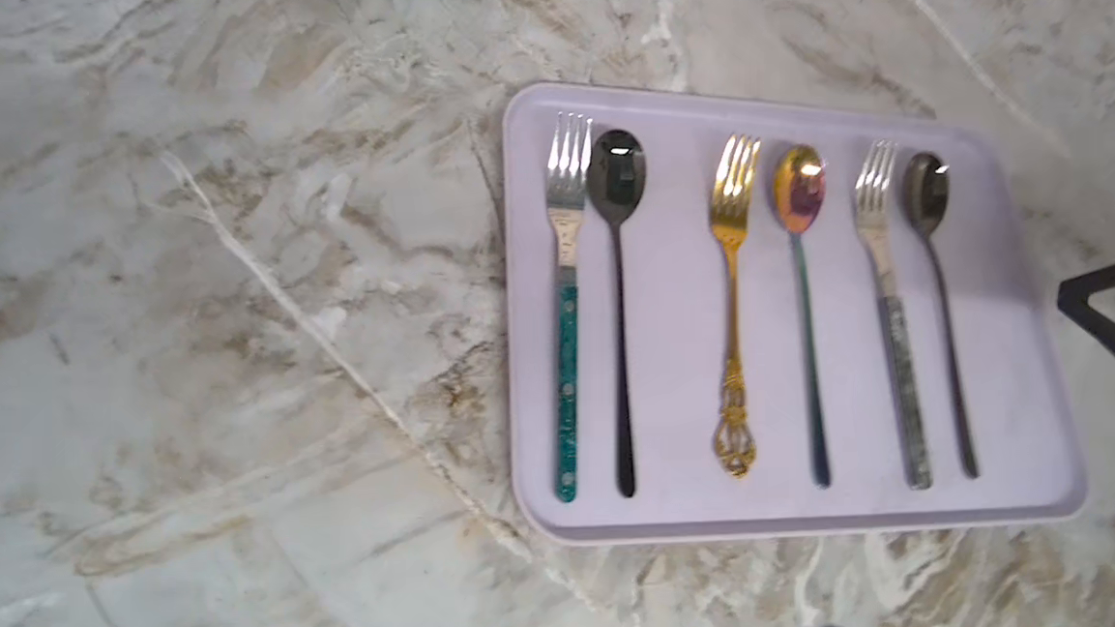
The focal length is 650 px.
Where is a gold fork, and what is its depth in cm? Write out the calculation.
Location: (737, 166)
Edge pixels: (730, 474), (736, 135)
Size in pixels = √((736 - 730)² + (474 - 135)²) = 339 px
True size ≈ 20.2 cm
Depth = focal length × true size / size in pixels = 650 × 20.2 / 339 = 38.7 cm
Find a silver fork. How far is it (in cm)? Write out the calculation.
Location: (879, 166)
Edge pixels: (872, 144), (906, 468)
Size in pixels = √((906 - 872)² + (468 - 144)²) = 326 px
True size ≈ 21.3 cm
Depth = focal length × true size / size in pixels = 650 × 21.3 / 326 = 42.5 cm
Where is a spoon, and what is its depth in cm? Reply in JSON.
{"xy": [615, 174], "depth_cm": 39.6}
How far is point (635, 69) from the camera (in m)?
0.45
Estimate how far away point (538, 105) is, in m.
0.42
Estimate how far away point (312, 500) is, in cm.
32.9
